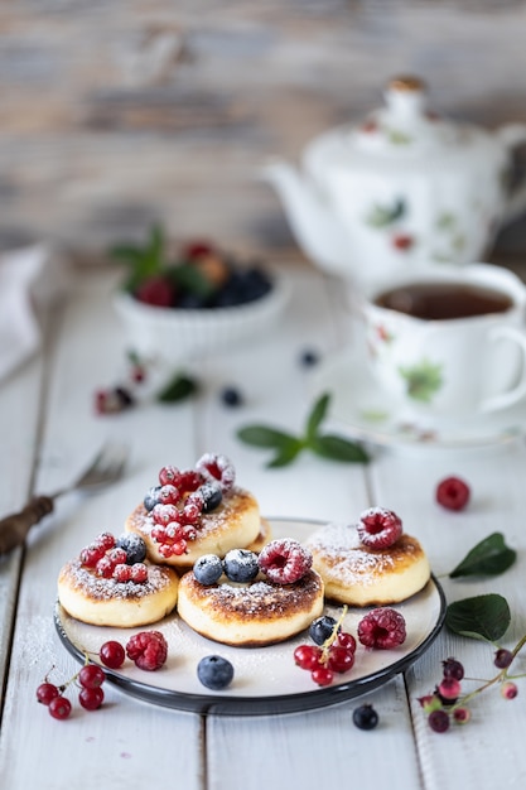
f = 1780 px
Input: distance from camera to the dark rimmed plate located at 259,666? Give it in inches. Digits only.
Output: 28.9
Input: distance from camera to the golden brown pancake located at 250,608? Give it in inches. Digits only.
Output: 29.2
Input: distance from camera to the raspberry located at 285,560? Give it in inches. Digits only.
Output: 29.9
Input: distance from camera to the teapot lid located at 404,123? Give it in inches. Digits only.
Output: 44.9
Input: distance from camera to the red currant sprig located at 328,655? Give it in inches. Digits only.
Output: 28.7
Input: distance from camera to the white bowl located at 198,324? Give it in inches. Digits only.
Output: 44.4
